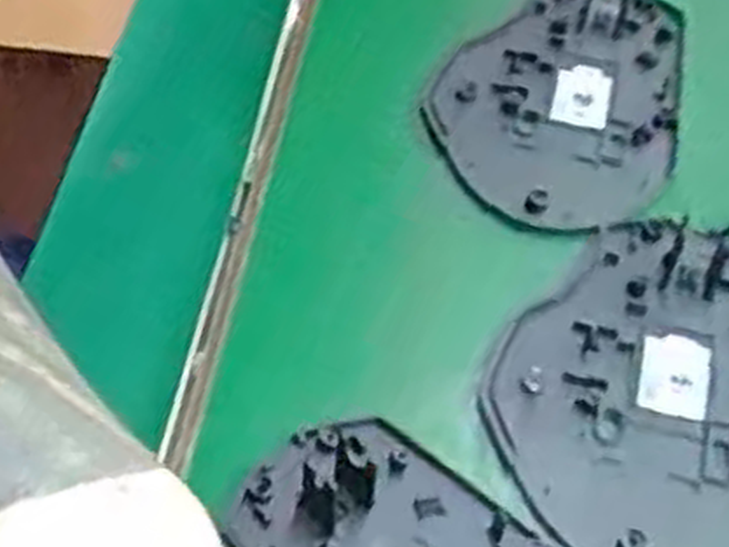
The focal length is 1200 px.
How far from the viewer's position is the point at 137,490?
213 mm

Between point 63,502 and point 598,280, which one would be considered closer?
point 63,502

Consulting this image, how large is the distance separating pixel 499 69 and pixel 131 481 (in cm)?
22.3

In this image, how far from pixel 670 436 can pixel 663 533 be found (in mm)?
29

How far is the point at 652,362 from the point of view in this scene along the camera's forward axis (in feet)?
1.03

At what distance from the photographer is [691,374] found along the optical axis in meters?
0.31

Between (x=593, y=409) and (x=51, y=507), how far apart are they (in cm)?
15.3

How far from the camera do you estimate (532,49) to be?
15.71 inches

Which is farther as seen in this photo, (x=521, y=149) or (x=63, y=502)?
(x=521, y=149)

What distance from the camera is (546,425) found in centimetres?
30.4

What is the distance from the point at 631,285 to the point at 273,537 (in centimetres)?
12.3

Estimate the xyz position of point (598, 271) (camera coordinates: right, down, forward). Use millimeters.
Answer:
(64, 0, 339)

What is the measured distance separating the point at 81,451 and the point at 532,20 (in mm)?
248

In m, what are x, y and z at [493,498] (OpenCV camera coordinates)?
(0.031, 0.054, 0.286)

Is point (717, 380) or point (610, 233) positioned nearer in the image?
point (717, 380)

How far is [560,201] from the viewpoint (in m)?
0.35

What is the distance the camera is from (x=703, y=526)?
0.29m

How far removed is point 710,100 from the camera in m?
0.57

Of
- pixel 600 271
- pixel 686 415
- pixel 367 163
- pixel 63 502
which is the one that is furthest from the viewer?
pixel 367 163

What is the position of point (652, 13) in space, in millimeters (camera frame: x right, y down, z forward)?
(94, -85, 417)

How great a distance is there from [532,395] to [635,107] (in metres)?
0.12

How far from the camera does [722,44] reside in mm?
555

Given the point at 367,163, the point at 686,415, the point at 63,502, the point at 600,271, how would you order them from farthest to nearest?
the point at 367,163, the point at 600,271, the point at 686,415, the point at 63,502
